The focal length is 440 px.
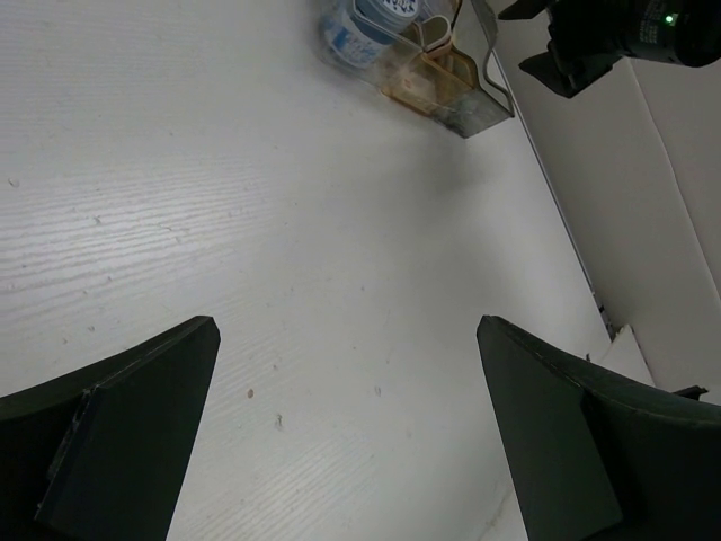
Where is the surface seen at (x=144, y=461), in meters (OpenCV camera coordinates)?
(-0.051, 0.043, 0.101)

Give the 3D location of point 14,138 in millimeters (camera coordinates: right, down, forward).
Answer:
(-186, -74, 232)

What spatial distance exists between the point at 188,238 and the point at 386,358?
0.591 feet

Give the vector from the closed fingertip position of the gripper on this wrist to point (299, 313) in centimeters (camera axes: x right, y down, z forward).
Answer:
(-4.1, 1.0, 17.0)

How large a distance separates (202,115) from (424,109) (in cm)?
26.2

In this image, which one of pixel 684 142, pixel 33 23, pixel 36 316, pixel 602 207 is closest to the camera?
pixel 36 316

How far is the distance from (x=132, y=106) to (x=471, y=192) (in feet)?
1.20

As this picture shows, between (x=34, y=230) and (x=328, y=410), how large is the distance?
208mm

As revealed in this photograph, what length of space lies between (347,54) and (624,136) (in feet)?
1.53

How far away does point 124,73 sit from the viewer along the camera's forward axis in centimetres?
28.1

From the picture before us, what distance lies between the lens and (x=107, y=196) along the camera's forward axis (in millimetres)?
255

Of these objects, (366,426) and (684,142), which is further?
(684,142)

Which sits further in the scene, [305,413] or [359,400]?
[359,400]

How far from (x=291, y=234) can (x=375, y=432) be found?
0.16m

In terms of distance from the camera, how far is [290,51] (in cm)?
38.5

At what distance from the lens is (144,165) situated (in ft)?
0.90

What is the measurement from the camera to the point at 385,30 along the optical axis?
382 millimetres

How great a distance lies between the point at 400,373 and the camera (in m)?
0.37

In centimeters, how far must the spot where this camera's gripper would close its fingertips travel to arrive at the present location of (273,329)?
16.5

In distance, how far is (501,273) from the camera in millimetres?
517

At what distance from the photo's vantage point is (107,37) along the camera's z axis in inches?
11.03

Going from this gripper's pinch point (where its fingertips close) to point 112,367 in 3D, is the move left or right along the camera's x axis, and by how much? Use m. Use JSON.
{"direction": "left", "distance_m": 0.050}

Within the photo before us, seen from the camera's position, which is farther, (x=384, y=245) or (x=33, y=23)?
(x=384, y=245)

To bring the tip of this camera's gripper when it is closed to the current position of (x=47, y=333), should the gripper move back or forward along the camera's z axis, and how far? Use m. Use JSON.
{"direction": "forward", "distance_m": 0.070}

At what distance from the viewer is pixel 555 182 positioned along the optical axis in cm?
73.0

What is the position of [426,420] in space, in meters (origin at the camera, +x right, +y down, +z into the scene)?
(0.053, 0.122, 0.374)

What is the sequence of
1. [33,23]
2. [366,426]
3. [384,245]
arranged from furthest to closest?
[384,245] > [366,426] > [33,23]
